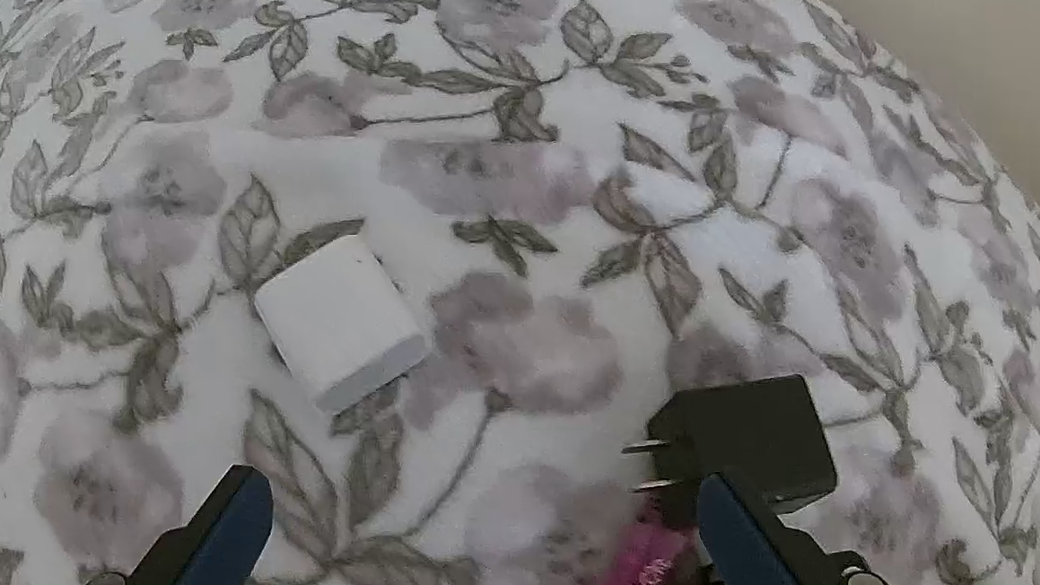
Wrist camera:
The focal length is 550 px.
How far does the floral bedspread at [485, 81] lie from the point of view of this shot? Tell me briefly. In this image, the depth of the floral bedspread at [485, 81] is roughly 0.225 metres.
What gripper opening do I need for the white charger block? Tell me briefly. For the white charger block, the width is 0.041 metres.
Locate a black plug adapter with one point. [745, 440]
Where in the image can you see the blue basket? I'd need a view that shows the blue basket, and this one doesn't.
